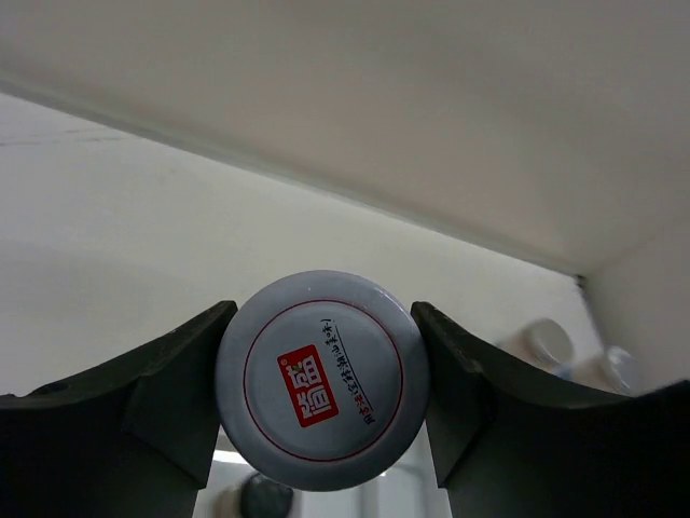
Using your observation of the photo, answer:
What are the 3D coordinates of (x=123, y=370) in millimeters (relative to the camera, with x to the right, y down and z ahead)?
(-44, 22, 85)

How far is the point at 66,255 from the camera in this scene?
44.4 cm

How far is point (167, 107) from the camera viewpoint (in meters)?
0.576

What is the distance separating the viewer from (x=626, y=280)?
0.825 m

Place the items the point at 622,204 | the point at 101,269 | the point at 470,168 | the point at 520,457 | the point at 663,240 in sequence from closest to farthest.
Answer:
1. the point at 520,457
2. the point at 101,269
3. the point at 470,168
4. the point at 622,204
5. the point at 663,240

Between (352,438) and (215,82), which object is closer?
(352,438)

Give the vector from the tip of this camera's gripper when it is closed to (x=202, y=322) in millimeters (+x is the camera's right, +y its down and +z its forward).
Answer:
(-34, 0, -28)

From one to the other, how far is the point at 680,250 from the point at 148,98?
91.5 centimetres

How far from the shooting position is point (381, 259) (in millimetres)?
649

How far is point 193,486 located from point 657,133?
737mm

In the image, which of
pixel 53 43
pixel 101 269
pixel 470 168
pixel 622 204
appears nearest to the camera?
pixel 101 269

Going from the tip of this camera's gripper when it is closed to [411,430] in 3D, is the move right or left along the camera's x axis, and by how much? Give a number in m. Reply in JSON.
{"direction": "right", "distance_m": 0.024}

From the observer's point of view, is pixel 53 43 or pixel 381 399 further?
pixel 53 43

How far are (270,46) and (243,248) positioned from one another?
249 millimetres

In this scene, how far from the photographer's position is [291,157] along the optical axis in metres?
0.646

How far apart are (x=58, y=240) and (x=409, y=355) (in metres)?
0.467

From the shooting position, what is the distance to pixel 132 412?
0.075 metres

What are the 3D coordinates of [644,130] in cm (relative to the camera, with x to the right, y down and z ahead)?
(43.6, -19.1, 59.0)

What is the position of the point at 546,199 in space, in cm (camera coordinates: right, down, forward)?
(35.4, -11.2, 70.8)

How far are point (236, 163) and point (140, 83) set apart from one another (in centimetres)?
16.0

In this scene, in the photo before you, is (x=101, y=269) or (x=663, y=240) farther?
(x=663, y=240)

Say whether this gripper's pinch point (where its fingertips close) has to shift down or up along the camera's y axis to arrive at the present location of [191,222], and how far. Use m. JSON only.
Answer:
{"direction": "up", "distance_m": 0.070}

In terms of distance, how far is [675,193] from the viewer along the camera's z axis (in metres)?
0.692

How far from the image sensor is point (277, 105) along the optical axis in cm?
57.0

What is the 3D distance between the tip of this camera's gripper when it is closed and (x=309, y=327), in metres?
0.037

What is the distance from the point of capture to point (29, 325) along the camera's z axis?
0.393m

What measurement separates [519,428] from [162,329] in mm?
441
